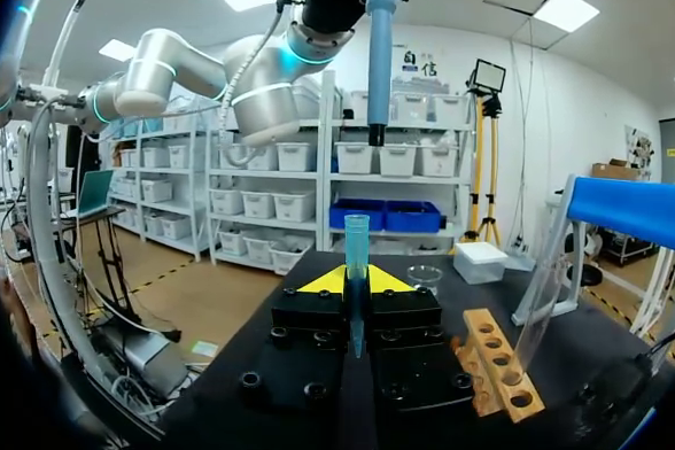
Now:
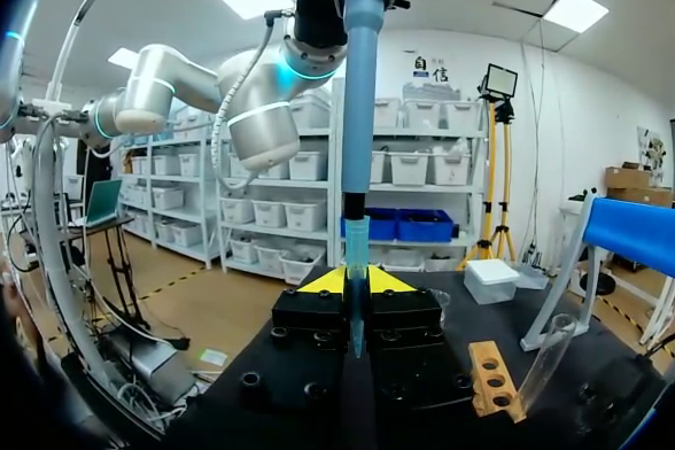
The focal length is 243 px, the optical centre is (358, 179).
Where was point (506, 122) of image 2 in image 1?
[494, 116]
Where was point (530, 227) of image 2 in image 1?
[517, 220]
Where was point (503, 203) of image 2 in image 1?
[490, 195]
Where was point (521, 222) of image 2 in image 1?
[508, 215]
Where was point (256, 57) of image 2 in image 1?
[264, 40]
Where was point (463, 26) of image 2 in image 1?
[453, 22]
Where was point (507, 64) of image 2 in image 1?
[496, 60]
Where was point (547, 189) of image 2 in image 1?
[533, 184]
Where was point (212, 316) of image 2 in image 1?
[203, 308]
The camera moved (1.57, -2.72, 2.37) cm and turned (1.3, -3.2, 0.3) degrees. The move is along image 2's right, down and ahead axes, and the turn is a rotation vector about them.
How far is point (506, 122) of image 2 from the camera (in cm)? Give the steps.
Same point in image 1: (494, 116)
Lens distortion: too large to triangulate
Depth by eye ≈ 170.8 cm
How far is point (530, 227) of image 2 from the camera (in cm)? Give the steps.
Same point in image 1: (517, 220)
Lens distortion: too large to triangulate
Depth by eye ≈ 207.3 cm
